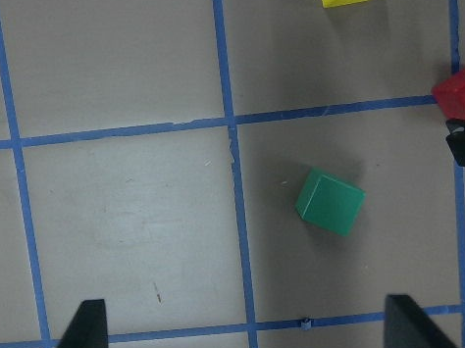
With respect to the gripper, is the green cube located on the left or on the right? Tell me briefly.
Right, no doubt.
Determine the axial distance between the fingertips and the green cube. Tell me briefly.
I'd say 0.29 metres.
